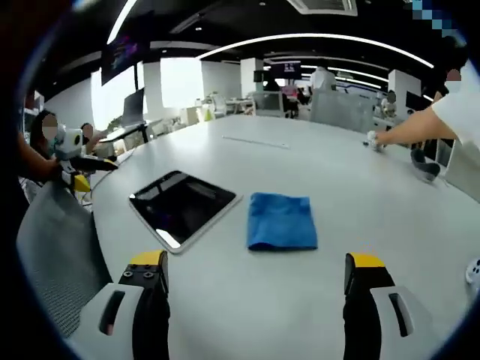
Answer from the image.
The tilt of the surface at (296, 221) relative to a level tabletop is 4°.
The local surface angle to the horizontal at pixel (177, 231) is 1°.
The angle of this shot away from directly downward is 59°.
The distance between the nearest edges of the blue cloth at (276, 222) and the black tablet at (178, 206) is 3.7 centimeters.
